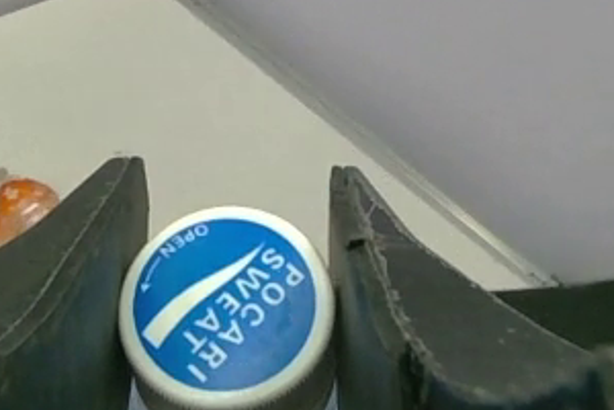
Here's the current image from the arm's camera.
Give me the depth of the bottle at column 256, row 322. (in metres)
About 0.112 metres.
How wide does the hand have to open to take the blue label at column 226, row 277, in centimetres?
I'd say 2.3 centimetres.
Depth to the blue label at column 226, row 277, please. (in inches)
It's 4.6 inches away.
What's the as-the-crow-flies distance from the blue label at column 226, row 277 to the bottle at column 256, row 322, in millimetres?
They're about 8 millimetres apart.
